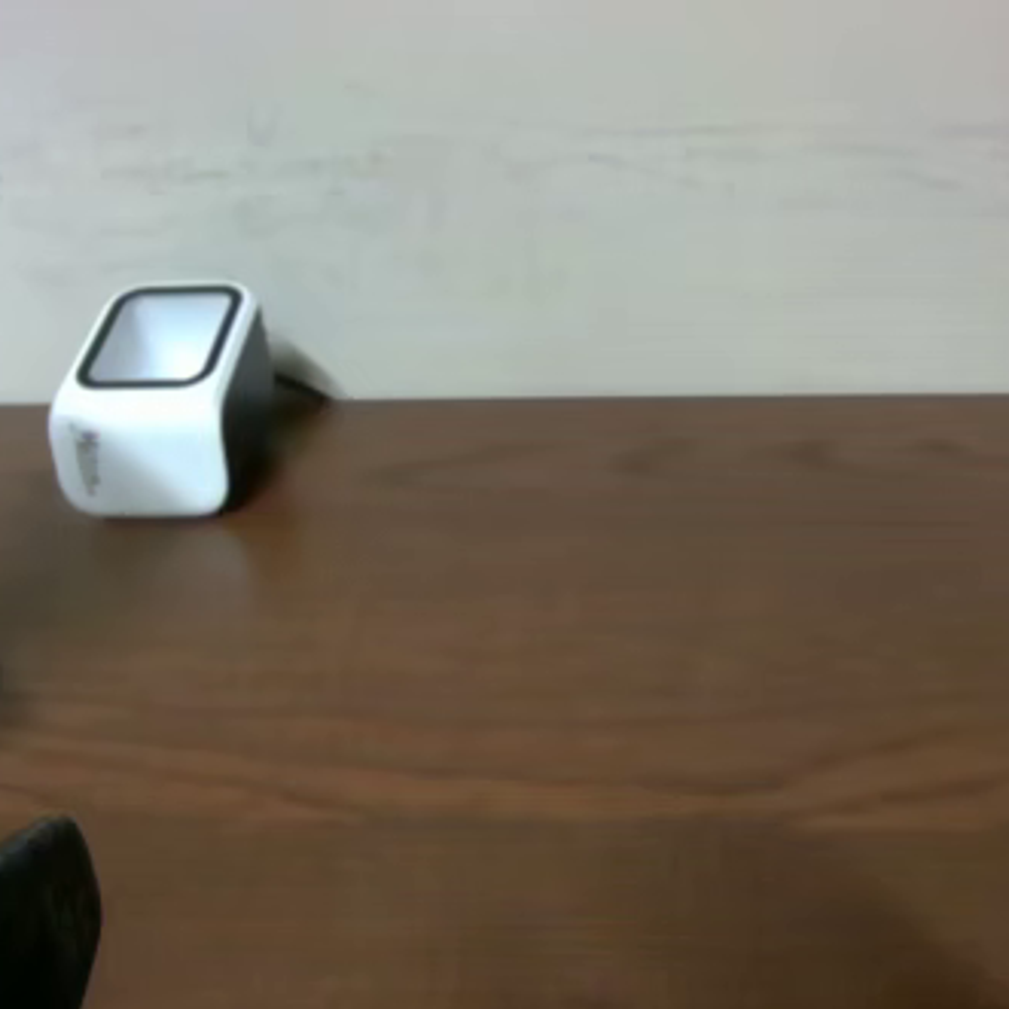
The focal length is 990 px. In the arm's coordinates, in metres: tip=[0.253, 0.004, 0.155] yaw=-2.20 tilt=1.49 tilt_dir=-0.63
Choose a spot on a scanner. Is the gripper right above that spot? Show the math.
Scanner: at (163, 397)
Going straight down, the gripper lands: below the image
Gap right in the image ~ -0.202 m
Gap up in the image ~ 0.371 m
Image right, in the arm's axes = (cos(yaw), sin(yaw)) = (cos(-2.20), sin(-2.20)) = (-0.589, -0.808)
Image up, in the arm's axes = (-sin(yaw), cos(yaw)) = (0.808, -0.589)
Move = gap right * image right + gap up * image up = -0.202 * (-0.589, -0.808) + 0.371 * (0.808, -0.589) = (0.419, -0.055) m
New position = tip + move = (0.253, 0.004) + (0.419, -0.055) = (0.672, -0.051) m
Distance to move = sqrt(0.419**2 + (-0.055)**2) = 0.423 m
Lined up (within 0.02 m)? 0.423 >= 0.02, so no
